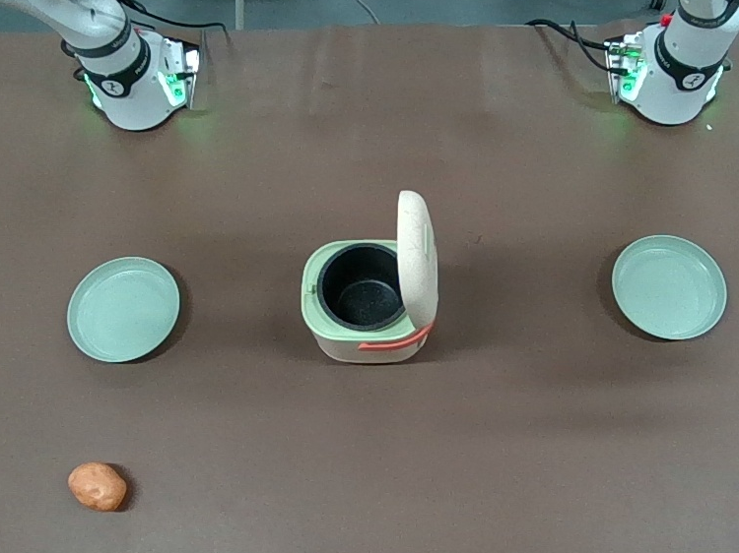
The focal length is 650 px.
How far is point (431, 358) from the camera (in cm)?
112.1
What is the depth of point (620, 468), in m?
1.04
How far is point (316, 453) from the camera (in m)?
1.06
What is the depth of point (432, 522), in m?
1.03
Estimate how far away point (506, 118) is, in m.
1.29
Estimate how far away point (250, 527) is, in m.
1.03
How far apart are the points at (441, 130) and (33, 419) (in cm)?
90.4
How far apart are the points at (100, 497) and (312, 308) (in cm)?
43.8
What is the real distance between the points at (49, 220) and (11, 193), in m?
0.10
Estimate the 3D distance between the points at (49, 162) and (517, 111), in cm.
92.8
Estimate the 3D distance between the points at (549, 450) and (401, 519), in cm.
26.3
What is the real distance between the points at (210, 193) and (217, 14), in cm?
154.6
